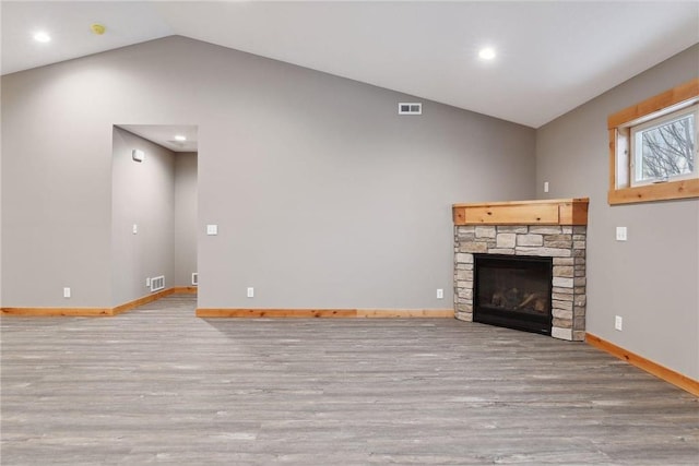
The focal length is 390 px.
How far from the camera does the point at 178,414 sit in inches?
96.0

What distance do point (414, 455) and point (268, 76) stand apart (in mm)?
4728

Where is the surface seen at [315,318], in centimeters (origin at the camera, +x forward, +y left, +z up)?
(511, 45, -111)

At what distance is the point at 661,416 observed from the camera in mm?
2432

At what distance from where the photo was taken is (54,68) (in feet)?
16.8

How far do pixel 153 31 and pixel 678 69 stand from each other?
5.47 metres

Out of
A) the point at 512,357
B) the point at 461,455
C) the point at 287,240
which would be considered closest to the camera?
the point at 461,455

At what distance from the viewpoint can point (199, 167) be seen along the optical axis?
5.18 m

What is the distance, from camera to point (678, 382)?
9.50ft

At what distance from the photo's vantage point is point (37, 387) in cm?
281

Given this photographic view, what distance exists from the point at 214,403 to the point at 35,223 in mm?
4296

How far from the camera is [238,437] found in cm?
219

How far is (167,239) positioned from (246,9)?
4.27 metres

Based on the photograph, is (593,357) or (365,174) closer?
(593,357)

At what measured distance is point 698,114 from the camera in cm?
290

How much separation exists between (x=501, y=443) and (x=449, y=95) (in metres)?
4.02

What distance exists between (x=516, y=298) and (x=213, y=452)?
12.5 feet

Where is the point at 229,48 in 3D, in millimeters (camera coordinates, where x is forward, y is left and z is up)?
(5145, 1575, 2431)

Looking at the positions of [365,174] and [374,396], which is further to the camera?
[365,174]

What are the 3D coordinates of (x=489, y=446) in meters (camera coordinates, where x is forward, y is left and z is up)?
(2.10, -0.75, -1.15)

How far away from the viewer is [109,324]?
468cm

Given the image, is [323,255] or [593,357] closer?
[593,357]

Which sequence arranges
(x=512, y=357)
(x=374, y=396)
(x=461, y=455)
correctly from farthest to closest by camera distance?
(x=512, y=357)
(x=374, y=396)
(x=461, y=455)
